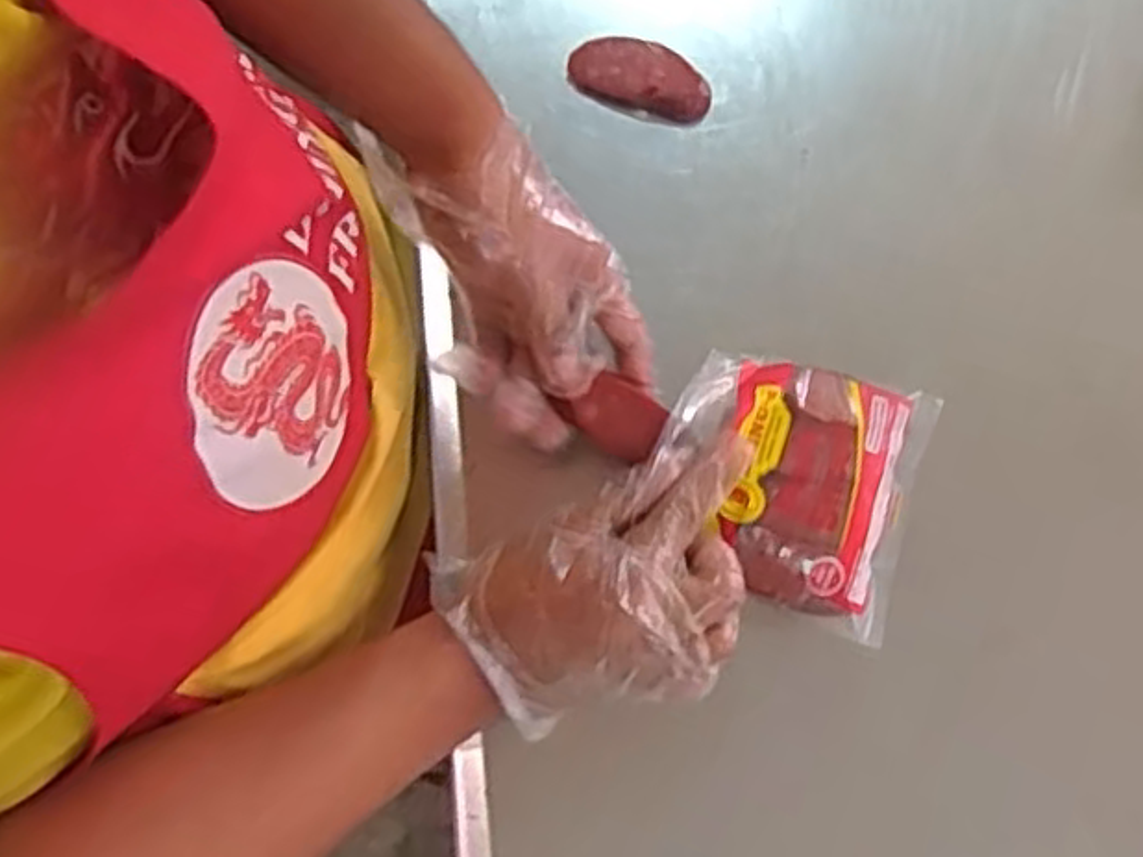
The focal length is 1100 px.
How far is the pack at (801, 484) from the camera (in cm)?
61.5
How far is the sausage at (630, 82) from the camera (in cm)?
70.8
